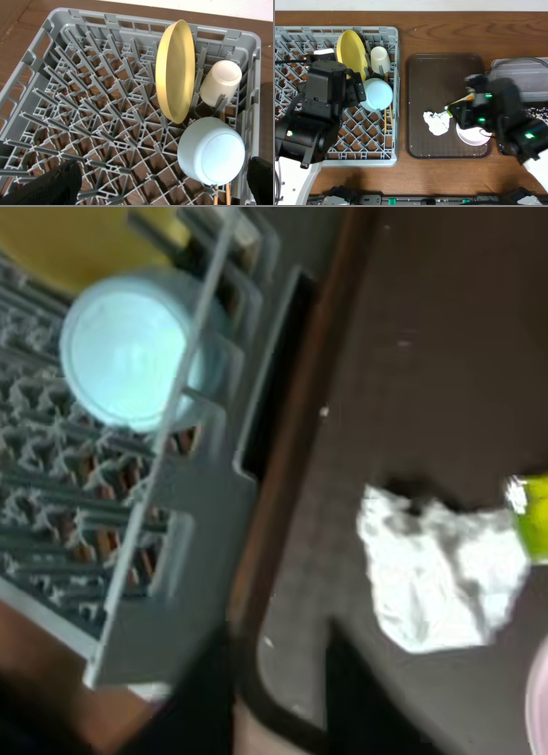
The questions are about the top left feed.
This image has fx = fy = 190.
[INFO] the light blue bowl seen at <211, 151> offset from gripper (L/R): right: 0.078 metres
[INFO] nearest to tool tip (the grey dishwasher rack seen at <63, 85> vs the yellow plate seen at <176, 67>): the yellow plate
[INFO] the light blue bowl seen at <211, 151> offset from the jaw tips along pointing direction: 0.154 metres
